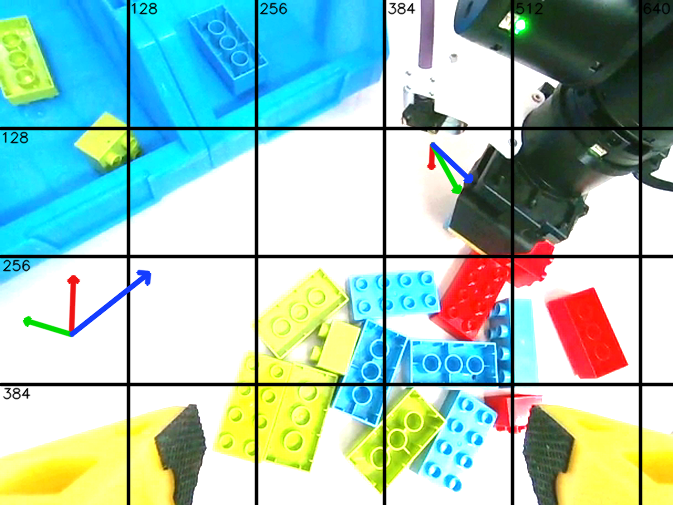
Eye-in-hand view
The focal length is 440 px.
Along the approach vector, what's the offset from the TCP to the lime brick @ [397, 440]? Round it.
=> 14 cm
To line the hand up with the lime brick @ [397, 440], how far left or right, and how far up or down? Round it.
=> right 2 cm, down 15 cm
